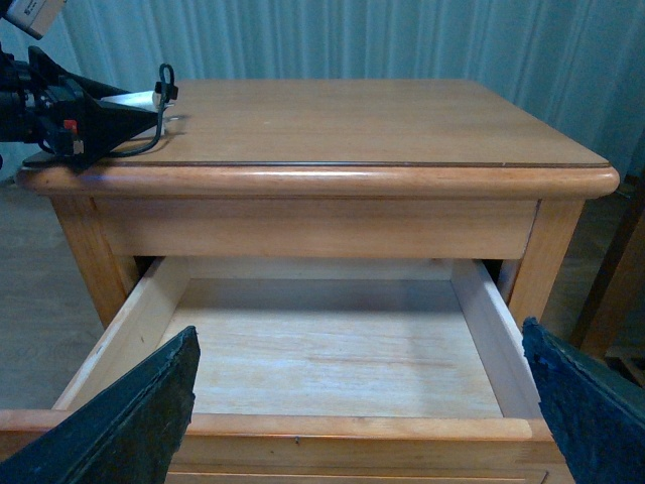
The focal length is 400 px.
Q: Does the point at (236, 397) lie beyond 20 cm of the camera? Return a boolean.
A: true
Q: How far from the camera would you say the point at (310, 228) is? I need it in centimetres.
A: 34.5 cm
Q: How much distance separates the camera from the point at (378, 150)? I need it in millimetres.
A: 339 mm
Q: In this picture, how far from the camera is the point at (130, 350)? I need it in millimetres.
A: 358 mm
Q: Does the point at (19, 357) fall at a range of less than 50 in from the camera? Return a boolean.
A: true
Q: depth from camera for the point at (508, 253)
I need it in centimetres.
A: 35.7 cm
